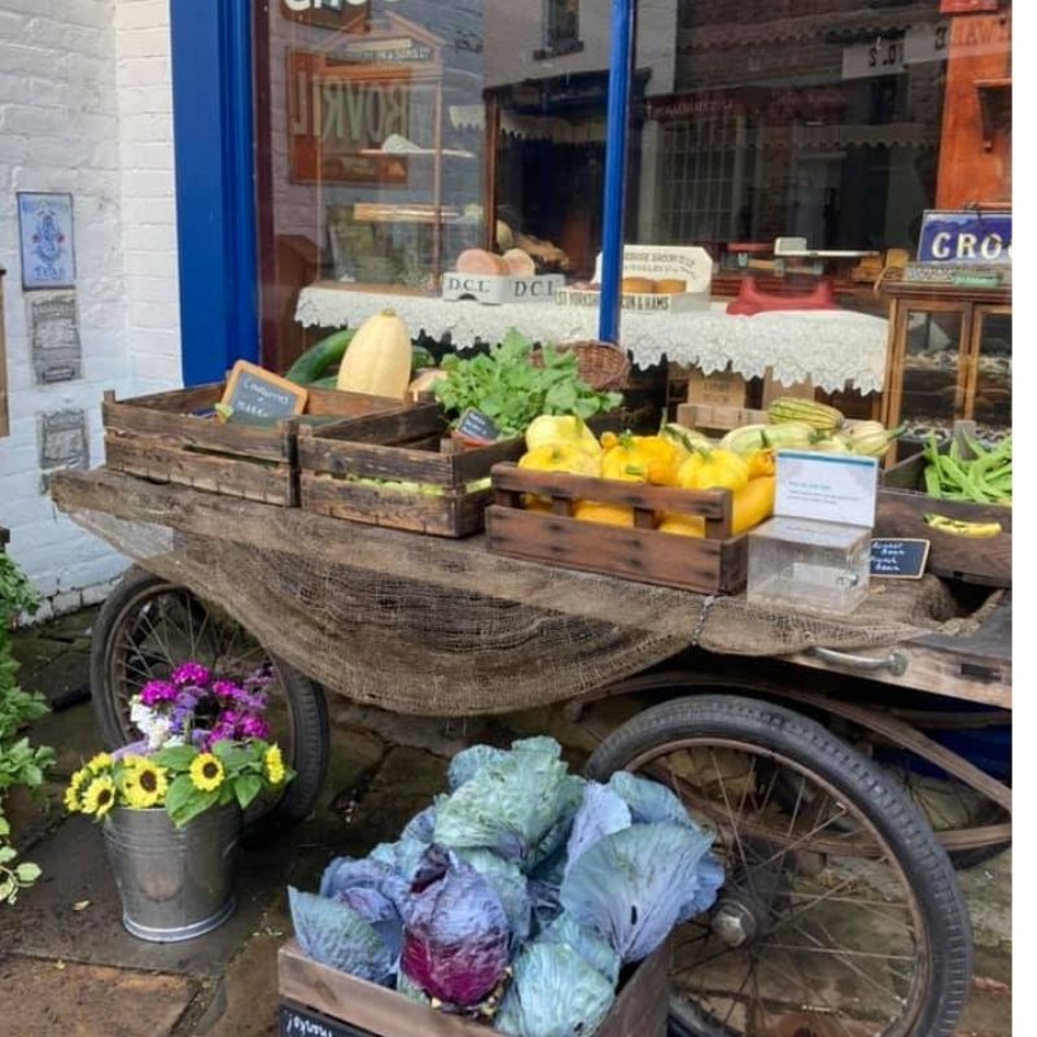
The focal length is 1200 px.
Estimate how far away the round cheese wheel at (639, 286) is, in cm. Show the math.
Opposite edges: (621, 286), (656, 286)
Real size: about 12.4 cm
Size in the image = 656 - 621 = 35 px
Depth = focal length * real size / size in the image = 1200 * 12.4 / 35 = 425.1 cm
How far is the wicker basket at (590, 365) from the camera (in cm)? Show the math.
Opposite edges: (533, 354), (630, 373)
Real size: about 30.2 cm
Size in the image = sqrt((630 - 533)^2 + (373 - 354)^2) = 99 px
Depth = focal length * real size / size in the image = 1200 * 30.2 / 99 = 366.1 cm
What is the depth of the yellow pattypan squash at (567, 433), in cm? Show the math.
Opposite edges: (525, 437), (598, 439)
Real size: about 18.3 cm
Size in the image = sqrt((598 - 525)^2 + (439 - 437)^2) = 73 px
Depth = focal length * real size / size in the image = 1200 * 18.3 / 73 = 300.8 cm
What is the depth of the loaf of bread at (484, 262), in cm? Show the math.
Opposite edges: (455, 262), (506, 265)
Real size: about 19.4 cm
Size in the image = sqrt((506 - 455)^2 + (265 - 262)^2) = 51 px
Depth = focal length * real size / size in the image = 1200 * 19.4 / 51 = 456.5 cm
